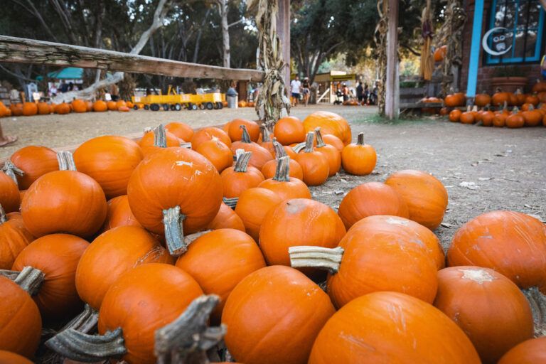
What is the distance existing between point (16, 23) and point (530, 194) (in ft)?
89.5

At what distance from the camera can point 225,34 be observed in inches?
858

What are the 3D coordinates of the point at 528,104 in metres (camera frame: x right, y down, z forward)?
(6.72, -2.05, 8.59)

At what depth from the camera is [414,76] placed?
1126cm

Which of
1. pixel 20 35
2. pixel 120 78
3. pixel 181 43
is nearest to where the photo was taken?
pixel 120 78

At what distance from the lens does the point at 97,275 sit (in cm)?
129

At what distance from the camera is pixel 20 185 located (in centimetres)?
215

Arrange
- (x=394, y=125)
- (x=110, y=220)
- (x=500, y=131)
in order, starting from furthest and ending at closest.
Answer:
(x=394, y=125), (x=500, y=131), (x=110, y=220)

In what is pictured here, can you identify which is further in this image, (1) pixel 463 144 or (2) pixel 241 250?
(1) pixel 463 144

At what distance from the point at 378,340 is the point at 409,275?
0.33 metres

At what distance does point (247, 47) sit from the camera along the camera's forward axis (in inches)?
1287

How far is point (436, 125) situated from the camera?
8891 mm

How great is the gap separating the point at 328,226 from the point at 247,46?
34.2m

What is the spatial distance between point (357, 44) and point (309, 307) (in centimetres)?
2620

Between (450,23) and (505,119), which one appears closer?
(505,119)

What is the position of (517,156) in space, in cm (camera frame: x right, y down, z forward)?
(357, -38, 477)

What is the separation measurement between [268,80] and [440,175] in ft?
9.75

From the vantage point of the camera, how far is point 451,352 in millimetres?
793

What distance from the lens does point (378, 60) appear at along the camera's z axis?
9.89 meters

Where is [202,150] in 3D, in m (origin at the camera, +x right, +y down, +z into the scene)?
(-0.61, -0.28, 2.85)

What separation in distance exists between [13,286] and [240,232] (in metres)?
0.84

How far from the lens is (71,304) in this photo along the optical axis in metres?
1.48

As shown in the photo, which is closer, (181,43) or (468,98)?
(468,98)
